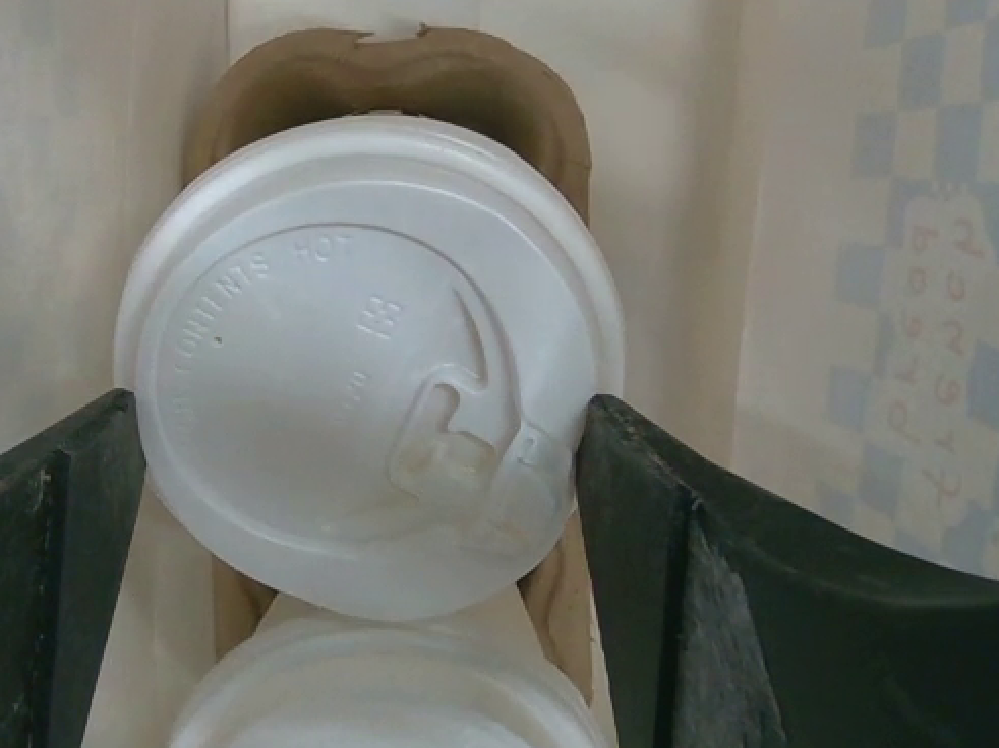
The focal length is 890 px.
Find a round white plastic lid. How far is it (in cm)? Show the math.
Position in the image: (369, 328)
Endpoints: (275, 585), (453, 127)
Size in pixels = √((453 − 275)² + (585 − 127)²) = 491 px
Actual size ≈ 8.0 cm
Depth = focal length × actual size / size in pixels = 890 × 8.0 / 491 = 14.5 cm
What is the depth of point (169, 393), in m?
0.14
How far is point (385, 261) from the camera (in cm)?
13.3
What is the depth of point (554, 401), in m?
0.14
